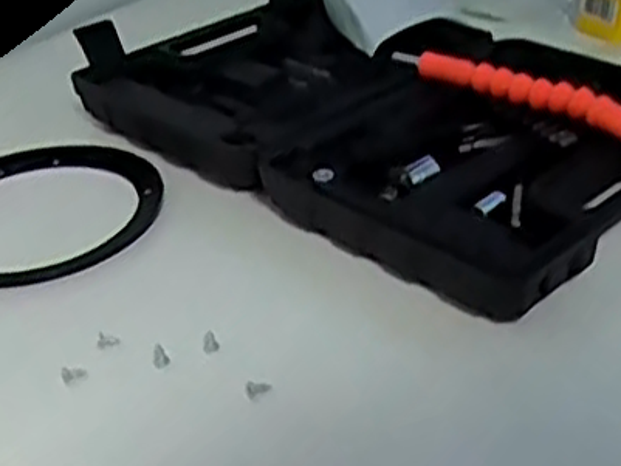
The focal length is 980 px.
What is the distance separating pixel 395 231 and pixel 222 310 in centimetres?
8.5

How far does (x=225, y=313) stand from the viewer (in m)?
0.435

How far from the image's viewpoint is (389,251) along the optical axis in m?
0.442

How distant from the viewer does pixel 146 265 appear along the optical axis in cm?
47.7

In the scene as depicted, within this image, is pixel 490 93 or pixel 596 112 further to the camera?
pixel 490 93

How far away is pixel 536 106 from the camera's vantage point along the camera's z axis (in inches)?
20.07

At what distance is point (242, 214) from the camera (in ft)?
1.672

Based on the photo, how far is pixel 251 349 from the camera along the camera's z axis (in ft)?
1.351

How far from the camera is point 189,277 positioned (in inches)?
18.19

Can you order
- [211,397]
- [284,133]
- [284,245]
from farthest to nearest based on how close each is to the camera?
[284,133] > [284,245] > [211,397]

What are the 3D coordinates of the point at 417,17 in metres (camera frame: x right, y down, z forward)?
(0.070, -0.141, 0.650)

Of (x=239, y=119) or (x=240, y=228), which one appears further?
(x=239, y=119)

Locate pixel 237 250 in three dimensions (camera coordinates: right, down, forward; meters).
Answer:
(-0.035, 0.008, 0.481)

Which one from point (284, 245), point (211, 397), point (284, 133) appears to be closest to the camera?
point (211, 397)

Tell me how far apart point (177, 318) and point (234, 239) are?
6.7 centimetres

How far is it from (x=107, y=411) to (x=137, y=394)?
0.014m

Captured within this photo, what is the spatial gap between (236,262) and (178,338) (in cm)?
6.0

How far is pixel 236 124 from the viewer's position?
0.557 meters

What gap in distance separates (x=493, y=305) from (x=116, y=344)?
0.161m

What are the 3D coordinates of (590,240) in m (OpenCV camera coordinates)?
(0.121, 0.003, 0.419)

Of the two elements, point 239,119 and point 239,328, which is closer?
point 239,328

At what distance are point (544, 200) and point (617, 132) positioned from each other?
66mm

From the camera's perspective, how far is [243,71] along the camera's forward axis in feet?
1.996
